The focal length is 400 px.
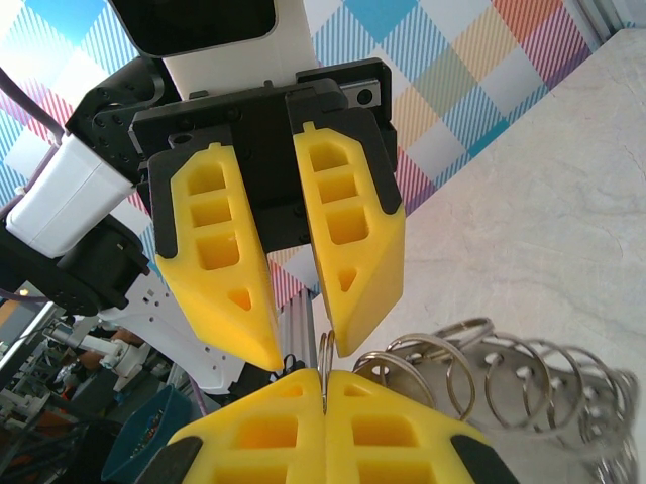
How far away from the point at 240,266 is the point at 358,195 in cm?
3.8

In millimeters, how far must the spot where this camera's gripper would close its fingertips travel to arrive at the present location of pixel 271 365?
14

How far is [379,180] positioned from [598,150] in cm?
52.4

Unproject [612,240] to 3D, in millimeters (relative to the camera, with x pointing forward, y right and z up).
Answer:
(410, 307, 3)

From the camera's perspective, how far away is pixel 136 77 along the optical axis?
0.761ft

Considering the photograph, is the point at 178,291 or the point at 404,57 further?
the point at 404,57

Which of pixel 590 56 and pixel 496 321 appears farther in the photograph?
pixel 590 56

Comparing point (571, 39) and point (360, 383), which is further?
point (571, 39)

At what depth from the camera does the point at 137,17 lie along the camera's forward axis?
11.4 centimetres

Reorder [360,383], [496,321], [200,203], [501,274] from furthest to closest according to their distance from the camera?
[501,274], [496,321], [200,203], [360,383]

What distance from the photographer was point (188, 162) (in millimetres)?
121

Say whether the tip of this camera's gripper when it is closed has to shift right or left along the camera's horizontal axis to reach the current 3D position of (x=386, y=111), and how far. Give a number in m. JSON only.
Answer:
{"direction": "right", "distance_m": 0.025}

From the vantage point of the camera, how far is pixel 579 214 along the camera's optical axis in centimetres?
46.0

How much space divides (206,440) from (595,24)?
86.3 cm

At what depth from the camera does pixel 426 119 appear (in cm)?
72.8

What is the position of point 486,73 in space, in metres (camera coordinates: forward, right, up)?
(0.698, 0.298, 0.302)

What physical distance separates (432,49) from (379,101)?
0.61m

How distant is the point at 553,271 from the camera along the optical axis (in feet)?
1.44

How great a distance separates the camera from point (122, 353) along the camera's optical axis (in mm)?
1377

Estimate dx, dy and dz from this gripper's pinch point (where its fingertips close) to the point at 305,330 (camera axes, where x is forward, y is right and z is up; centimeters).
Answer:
(67.0, -2.6, -13.2)

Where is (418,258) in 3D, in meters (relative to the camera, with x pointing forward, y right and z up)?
(0.642, 0.162, -0.025)

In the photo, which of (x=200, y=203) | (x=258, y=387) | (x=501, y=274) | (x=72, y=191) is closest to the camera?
(x=200, y=203)

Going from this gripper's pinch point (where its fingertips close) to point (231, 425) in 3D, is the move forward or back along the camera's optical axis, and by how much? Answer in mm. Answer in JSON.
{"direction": "back", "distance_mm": 25}

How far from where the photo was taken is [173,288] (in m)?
0.10

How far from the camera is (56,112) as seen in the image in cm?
68.1

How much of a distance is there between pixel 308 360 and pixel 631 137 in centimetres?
56.0

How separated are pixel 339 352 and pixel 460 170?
676 millimetres
